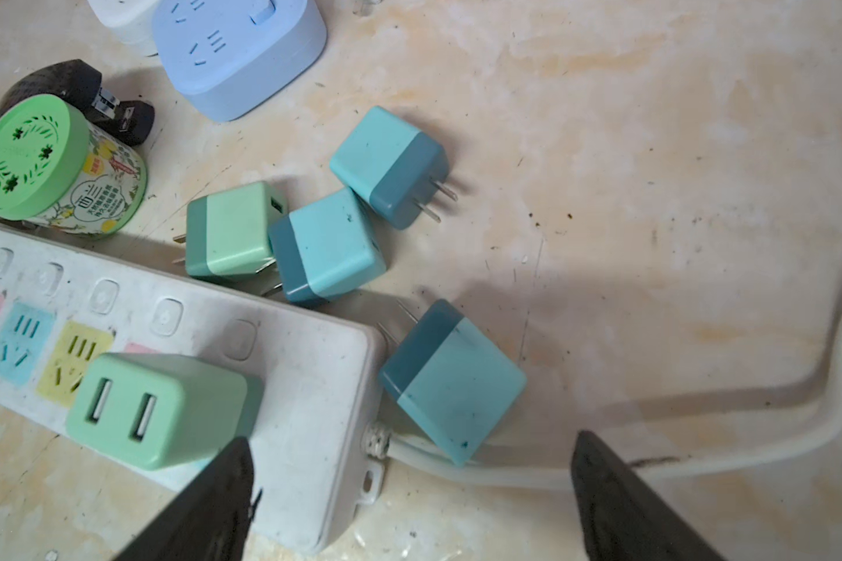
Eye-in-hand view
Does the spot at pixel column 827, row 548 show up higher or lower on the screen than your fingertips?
The spot at pixel column 827, row 548 is lower in the picture.
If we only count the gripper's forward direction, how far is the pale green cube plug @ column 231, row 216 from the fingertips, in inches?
About 4.7 in along the axis.
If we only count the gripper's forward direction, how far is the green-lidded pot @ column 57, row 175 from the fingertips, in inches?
About 5.3 in along the axis.
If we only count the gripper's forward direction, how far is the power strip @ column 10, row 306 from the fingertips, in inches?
About 4.4 in along the axis.
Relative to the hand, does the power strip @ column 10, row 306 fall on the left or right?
The answer is left.
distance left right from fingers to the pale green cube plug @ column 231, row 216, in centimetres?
Roughly 8.5 cm to the left.
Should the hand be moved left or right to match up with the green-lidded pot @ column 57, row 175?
Hmm, left.
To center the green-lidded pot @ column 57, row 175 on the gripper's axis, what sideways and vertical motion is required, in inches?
You'd move 7.1 in to the left and 0.9 in up.
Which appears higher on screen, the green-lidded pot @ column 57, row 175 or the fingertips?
The green-lidded pot @ column 57, row 175 is higher in the picture.
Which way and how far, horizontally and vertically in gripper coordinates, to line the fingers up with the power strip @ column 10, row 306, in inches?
In the gripper frame, pointing the fingers straight at the power strip @ column 10, row 306 calls for a shift of 8.3 in to the left and 1.4 in down.
